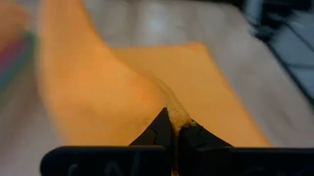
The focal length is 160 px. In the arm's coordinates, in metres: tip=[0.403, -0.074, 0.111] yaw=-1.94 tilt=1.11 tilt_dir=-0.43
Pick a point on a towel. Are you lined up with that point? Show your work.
Towel: at (98, 93)
Spot straight below the gripper: (158, 168)
Gap right in the image ≈ -0.085 m
Gap up in the image ≈ 0.086 m
Image right, in the arm's axes = (cos(yaw), sin(yaw)) = (cos(-1.94), sin(-1.94)) = (-0.361, -0.933)
Image up, in the arm's axes = (-sin(yaw), cos(yaw)) = (0.933, -0.361)
Move = gap right * image right + gap up * image up = -0.085 * (-0.361, -0.933) + 0.086 * (0.933, -0.361) = (0.111, 0.048) m
Goal = tip + move = (0.403, -0.074) + (0.111, 0.048) = (0.514, -0.026) m
Length of the move = sqrt(0.111^2 + 0.048^2) = 0.121 m
Lined up (within 0.02 m)? 0.121 >= 0.02, so no
